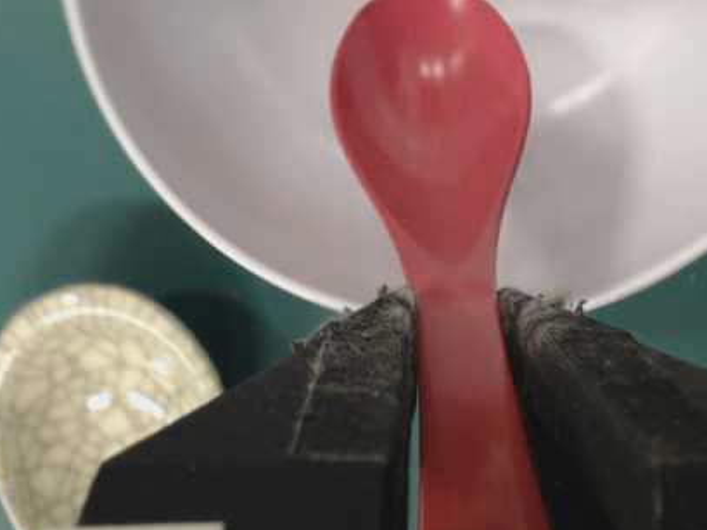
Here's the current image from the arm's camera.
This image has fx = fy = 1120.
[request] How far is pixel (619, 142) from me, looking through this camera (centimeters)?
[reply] 23.9 cm
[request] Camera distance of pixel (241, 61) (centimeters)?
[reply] 24.5 cm
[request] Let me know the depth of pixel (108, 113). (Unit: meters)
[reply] 0.214 m
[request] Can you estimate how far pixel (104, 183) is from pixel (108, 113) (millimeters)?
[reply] 76 mm
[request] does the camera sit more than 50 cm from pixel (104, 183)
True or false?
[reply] false
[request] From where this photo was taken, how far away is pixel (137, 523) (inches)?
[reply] 3.1 in
